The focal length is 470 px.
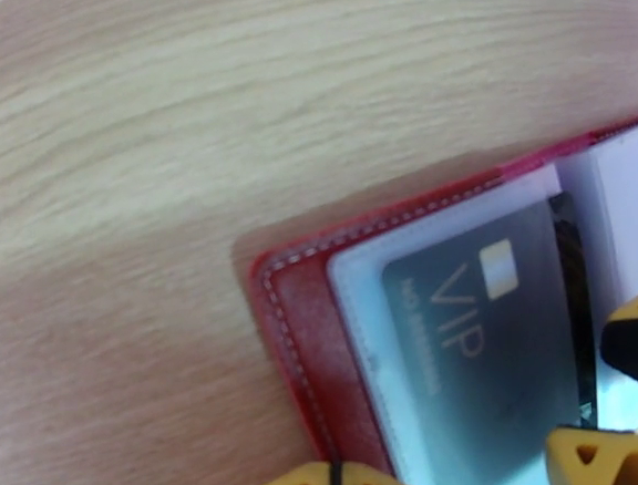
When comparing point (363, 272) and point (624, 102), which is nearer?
point (363, 272)

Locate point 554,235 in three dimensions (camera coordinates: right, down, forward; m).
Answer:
(0.055, -0.002, 0.099)

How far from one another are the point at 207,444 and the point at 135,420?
15 millimetres

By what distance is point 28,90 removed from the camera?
7.1 centimetres

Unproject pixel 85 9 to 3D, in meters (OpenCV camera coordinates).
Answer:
(-0.046, -0.045, 0.073)

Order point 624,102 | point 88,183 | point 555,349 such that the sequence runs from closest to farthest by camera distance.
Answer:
1. point 88,183
2. point 555,349
3. point 624,102

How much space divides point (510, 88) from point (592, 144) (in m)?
0.029

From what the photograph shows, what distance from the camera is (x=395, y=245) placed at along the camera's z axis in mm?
87

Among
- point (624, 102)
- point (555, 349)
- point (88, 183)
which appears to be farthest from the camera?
point (624, 102)

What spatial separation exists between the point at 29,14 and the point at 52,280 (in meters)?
0.053

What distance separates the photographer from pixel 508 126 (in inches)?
4.14

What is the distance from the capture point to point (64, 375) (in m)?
0.076

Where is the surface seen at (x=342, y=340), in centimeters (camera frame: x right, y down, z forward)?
(0.4, 1.8, 8.7)

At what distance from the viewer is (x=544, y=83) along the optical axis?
0.109 m

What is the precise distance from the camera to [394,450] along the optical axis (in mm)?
89

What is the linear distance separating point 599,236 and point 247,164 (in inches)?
3.52

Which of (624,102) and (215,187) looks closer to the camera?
(215,187)

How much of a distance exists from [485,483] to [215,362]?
7.0 centimetres

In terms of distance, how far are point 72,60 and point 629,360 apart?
5.84 inches

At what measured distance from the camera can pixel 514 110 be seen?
10.6cm

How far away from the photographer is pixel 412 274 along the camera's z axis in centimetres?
8.8

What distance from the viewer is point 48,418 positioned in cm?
7.4

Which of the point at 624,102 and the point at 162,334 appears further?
the point at 624,102
